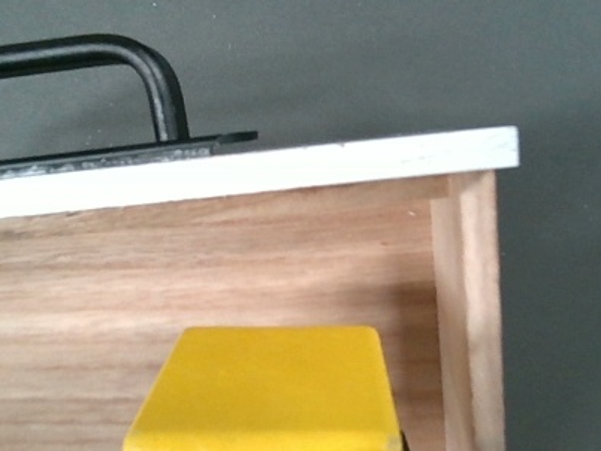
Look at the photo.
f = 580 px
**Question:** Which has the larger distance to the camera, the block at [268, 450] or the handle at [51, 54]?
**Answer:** The handle

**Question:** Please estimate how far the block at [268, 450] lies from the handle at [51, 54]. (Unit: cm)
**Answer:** 12.2 cm

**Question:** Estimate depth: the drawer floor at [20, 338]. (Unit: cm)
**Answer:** 20.3 cm

